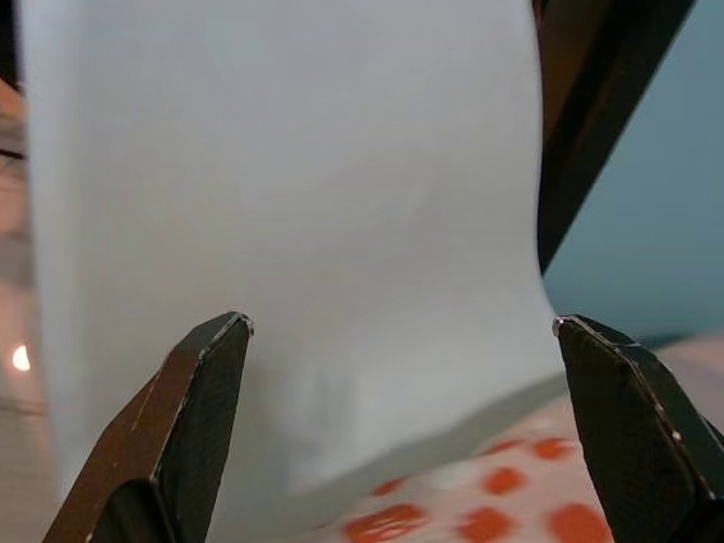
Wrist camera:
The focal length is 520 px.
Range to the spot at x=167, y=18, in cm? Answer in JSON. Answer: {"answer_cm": 19.9}
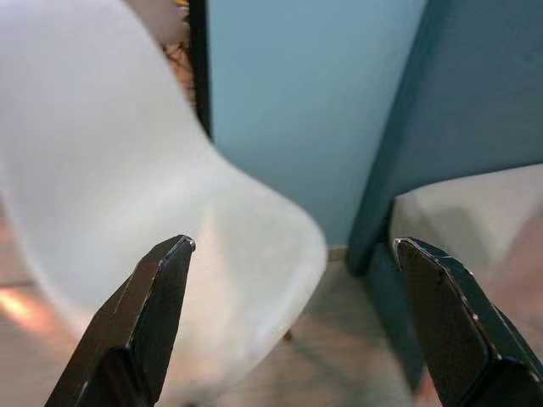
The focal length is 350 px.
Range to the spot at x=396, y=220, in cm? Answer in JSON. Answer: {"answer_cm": 87.1}
